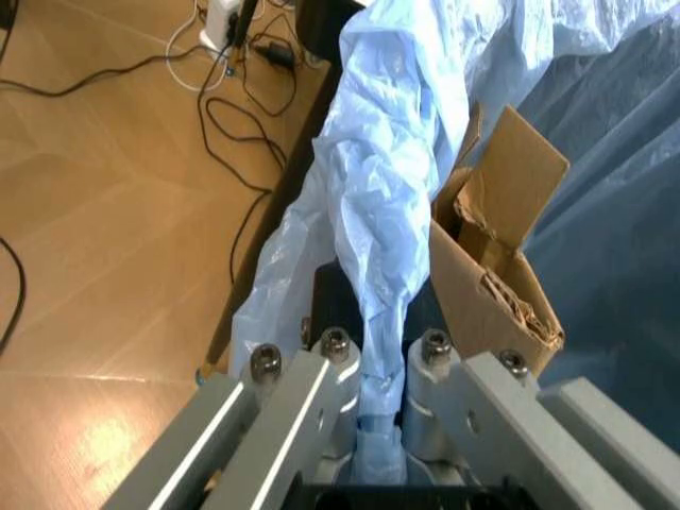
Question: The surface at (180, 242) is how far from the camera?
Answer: About 88.5cm

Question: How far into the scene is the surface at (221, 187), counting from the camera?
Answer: About 98.9cm

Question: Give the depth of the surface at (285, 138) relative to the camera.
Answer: About 115.6cm

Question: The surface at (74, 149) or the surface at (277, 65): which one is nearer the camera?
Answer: The surface at (74, 149)

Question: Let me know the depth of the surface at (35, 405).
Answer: About 65.8cm

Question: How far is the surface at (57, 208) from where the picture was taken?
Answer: About 78.9cm

